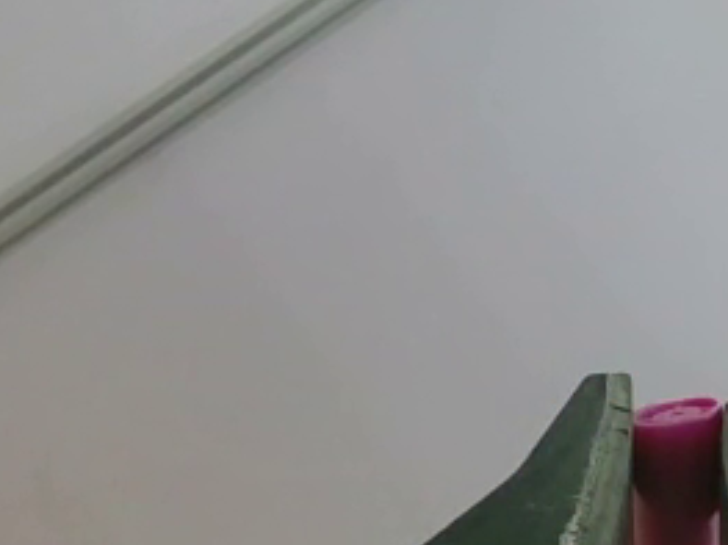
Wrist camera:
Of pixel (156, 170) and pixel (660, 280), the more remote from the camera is pixel (156, 170).
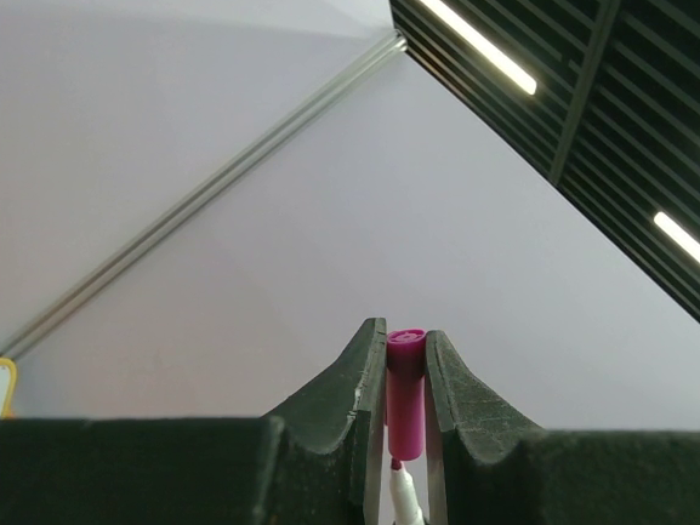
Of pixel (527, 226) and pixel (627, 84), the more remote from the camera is pixel (627, 84).
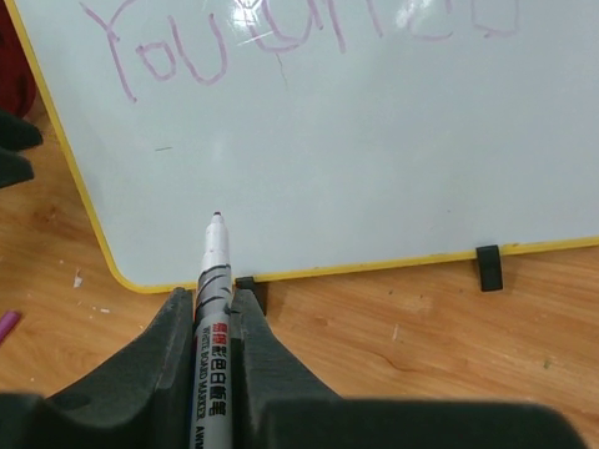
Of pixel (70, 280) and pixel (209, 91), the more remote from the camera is pixel (70, 280).
